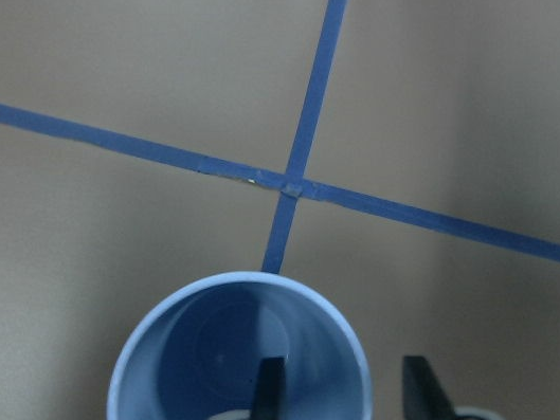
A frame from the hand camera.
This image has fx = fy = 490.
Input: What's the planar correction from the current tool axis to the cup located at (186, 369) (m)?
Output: Move the gripper 0.068 m to the left and 0.025 m down.
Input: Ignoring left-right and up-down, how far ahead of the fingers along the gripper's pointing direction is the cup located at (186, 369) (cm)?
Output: Close to 6.6 cm.
